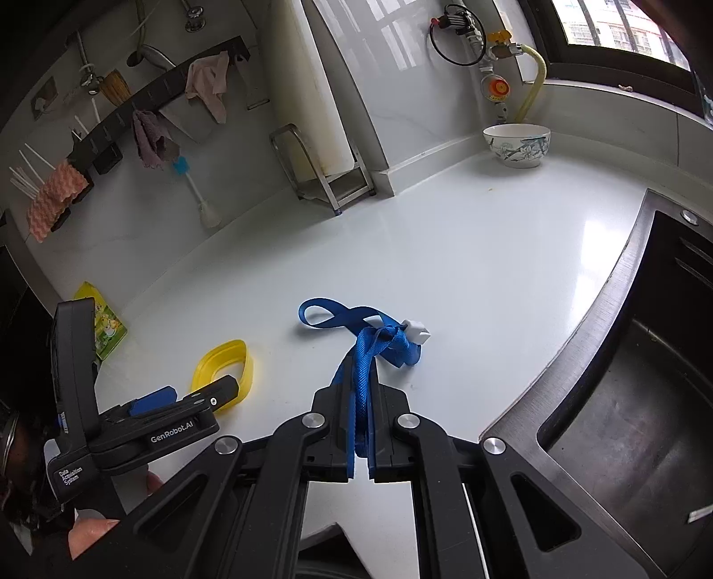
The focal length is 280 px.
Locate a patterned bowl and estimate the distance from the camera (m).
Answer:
(517,143), 0.296 m

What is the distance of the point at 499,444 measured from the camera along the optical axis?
64 millimetres

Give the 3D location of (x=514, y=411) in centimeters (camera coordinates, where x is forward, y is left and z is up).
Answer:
(13.3, -9.2, -6.3)

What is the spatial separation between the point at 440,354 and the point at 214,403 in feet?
0.531

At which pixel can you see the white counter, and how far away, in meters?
[468, 267], 0.233 meters

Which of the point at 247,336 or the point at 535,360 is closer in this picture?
the point at 535,360

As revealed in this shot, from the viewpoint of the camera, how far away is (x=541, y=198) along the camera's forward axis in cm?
26.8

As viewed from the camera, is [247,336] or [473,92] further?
[473,92]

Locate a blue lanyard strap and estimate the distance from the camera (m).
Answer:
(363, 352), 0.116 m

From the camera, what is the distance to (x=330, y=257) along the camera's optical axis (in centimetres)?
33.5

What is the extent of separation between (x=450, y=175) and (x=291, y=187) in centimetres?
35.4

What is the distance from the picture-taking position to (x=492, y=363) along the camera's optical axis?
0.161 m

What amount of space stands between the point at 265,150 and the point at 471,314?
1.767 feet

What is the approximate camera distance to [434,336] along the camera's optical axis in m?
0.195

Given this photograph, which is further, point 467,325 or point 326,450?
point 467,325

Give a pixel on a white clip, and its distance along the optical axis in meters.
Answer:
[417,332], 0.173 meters

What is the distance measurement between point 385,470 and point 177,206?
624 millimetres

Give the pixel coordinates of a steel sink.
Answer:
(624, 401)

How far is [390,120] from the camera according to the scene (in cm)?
35.0

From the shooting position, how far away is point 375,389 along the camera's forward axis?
0.095 meters

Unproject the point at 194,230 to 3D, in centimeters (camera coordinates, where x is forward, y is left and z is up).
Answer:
(51.6, 36.2, 16.3)

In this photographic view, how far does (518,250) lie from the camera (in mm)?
224
